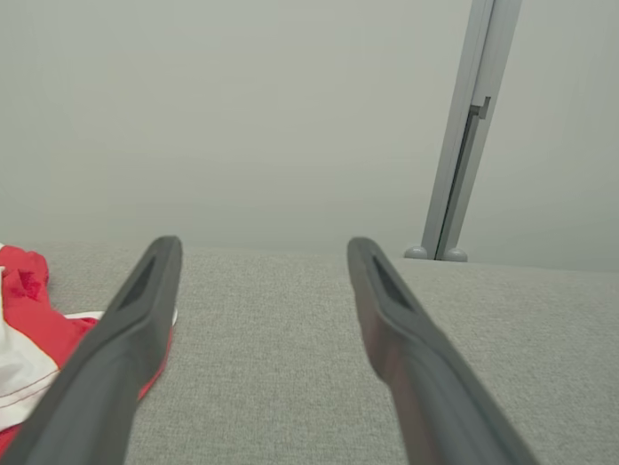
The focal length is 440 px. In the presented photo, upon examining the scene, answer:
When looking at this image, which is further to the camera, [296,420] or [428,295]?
[428,295]

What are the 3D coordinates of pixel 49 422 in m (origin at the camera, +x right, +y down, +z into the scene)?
(-0.037, 0.027, 0.059)

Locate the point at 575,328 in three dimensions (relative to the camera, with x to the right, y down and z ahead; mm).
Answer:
(218, 79, 370)

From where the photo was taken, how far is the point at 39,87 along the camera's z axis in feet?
2.11

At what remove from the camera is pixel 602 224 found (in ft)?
2.55

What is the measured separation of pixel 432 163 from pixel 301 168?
21.4 centimetres

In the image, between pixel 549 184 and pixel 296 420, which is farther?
pixel 549 184

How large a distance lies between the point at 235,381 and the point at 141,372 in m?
0.21

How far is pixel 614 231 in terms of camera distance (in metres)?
0.78

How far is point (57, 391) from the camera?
6.4 centimetres

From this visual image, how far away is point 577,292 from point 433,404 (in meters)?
0.44

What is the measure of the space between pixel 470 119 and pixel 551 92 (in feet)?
0.40

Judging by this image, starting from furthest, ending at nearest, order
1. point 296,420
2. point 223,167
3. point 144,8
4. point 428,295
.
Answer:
point 223,167
point 144,8
point 428,295
point 296,420

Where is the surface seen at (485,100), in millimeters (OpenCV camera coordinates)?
(272, -204, 682)

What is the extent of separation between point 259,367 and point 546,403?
0.19 m

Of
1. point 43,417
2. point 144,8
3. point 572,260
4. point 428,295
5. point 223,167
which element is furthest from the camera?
point 572,260

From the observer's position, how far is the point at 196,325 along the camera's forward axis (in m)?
0.33

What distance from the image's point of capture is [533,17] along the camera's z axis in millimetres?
629

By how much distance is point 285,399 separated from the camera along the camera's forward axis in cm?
27.2

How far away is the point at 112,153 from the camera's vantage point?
2.277 ft

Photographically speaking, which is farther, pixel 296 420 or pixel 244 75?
pixel 244 75

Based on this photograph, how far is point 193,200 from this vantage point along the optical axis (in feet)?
2.41

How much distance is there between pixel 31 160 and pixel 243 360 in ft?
2.02
